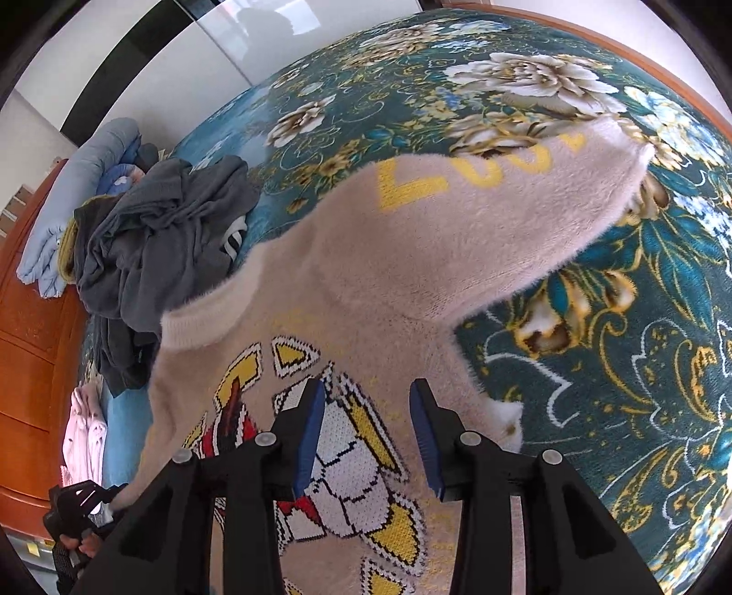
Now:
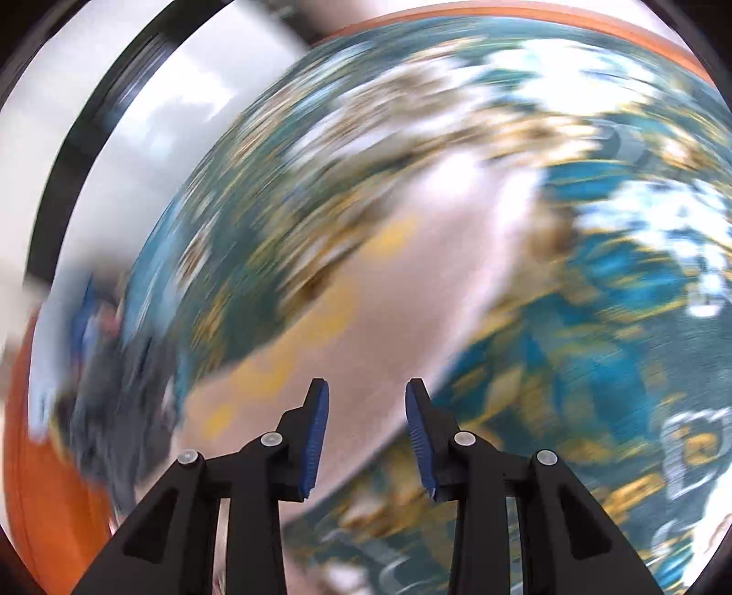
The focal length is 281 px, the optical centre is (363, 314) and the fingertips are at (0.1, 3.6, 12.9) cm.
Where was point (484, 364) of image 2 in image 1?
[621, 240]
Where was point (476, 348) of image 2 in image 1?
[618, 229]
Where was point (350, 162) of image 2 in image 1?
[512, 97]
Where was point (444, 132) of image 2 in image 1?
[594, 115]
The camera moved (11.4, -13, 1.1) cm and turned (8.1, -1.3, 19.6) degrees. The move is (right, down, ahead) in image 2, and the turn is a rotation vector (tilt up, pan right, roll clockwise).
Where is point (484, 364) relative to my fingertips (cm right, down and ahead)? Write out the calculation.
Match in image 1: (621, 240)
Lens distortion: too large to triangulate
Depth by eye ≈ 13.7 cm
Right of the camera ≈ 6.4 cm
Down from the camera ≈ 2.6 cm
Offset = (right, down, depth) - fingertips = (6.4, 2.6, 13.7) - (0.1, 3.6, 12.9) = (6.3, -1.0, 0.8) cm
Between the fingers? no
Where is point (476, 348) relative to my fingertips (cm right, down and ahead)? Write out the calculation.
Match in image 1: (618, 229)
Lens distortion: too large to triangulate
Depth by eye ≈ 14.3 cm
Right of the camera ≈ 6.2 cm
Down from the camera ≈ 1.8 cm
Offset = (right, down, depth) - fingertips = (6.2, 1.8, 14.3) - (0.1, 3.6, 12.9) = (6.1, -1.8, 1.4) cm
Between the fingers? no
